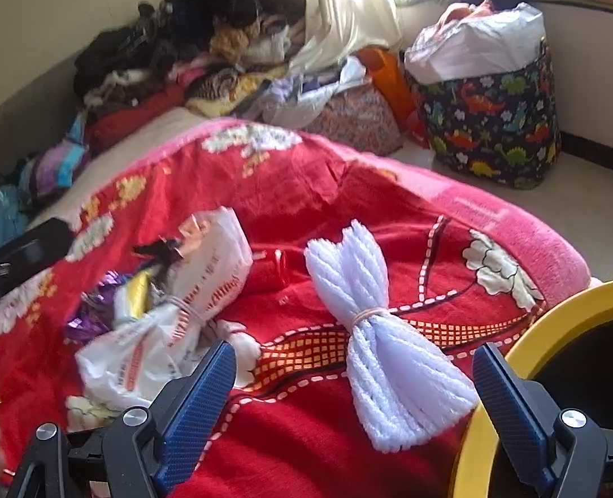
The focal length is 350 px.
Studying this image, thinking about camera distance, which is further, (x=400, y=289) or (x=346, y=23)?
(x=346, y=23)

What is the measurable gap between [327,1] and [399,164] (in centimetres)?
146.3

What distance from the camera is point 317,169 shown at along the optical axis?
1.268 feet

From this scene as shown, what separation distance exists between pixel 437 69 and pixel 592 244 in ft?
2.374

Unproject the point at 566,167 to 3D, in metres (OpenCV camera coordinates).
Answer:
(0.998, -0.330, 1.048)

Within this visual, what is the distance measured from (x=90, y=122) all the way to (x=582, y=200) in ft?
6.686

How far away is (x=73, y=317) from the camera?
0.262 m

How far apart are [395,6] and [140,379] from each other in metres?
1.799

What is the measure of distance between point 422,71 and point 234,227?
1013 mm

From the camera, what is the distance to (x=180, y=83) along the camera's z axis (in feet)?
5.027

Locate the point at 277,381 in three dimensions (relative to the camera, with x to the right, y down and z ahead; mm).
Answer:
(-20, 84, 211)

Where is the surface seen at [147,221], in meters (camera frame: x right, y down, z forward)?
(-0.211, -0.036, 0.424)

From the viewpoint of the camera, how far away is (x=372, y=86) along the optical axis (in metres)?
1.392

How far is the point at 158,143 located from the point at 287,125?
1.818 feet

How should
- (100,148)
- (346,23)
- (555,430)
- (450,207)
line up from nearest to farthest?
1. (555,430)
2. (450,207)
3. (100,148)
4. (346,23)

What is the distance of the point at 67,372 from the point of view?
26.4 cm

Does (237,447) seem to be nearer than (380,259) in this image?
Yes

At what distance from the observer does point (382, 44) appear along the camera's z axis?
1.442 metres

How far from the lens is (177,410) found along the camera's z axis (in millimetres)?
85

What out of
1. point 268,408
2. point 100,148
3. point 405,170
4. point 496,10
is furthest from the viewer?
point 100,148

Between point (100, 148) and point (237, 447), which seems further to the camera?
point (100, 148)

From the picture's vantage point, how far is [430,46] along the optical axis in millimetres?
924

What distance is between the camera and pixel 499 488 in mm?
138
